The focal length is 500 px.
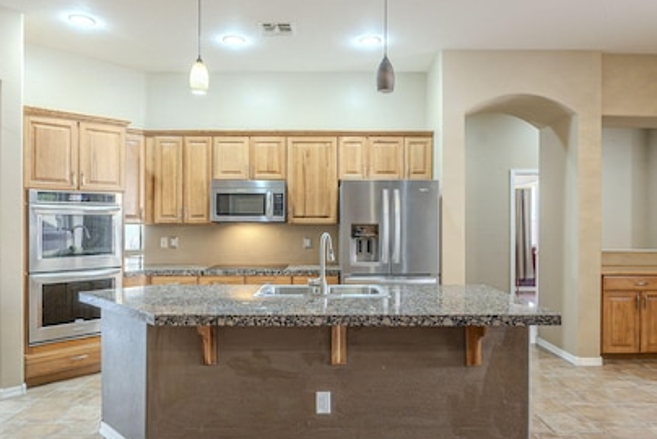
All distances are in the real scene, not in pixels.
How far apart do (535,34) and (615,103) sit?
1.17 meters

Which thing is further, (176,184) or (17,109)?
(176,184)

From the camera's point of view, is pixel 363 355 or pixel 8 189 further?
pixel 8 189

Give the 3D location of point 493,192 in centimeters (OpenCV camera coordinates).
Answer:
(208, -33, 628)

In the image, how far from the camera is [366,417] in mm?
2699

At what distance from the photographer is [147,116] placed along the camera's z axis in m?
5.63

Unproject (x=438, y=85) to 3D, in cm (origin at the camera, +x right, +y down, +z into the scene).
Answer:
(108, -132, 494)

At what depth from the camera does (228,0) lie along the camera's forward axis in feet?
12.5

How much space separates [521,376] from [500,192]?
12.9 ft

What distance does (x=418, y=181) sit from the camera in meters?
4.69

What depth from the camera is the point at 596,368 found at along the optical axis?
4659 millimetres

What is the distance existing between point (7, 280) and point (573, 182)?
5.10 meters

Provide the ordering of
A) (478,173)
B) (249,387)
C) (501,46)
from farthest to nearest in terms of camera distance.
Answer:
(478,173)
(501,46)
(249,387)

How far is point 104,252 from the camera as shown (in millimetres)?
4470

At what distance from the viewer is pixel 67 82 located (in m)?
4.98

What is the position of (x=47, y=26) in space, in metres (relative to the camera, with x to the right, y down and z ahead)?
(-2.41, -1.65, 4.33)

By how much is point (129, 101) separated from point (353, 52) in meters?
2.51

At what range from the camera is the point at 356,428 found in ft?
8.85

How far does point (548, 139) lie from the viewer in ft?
18.0

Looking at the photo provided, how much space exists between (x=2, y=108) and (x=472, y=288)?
148 inches

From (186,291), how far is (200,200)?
94.1 inches

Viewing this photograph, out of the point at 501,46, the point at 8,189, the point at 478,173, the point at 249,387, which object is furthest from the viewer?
the point at 478,173

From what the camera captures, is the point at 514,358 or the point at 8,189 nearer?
the point at 514,358
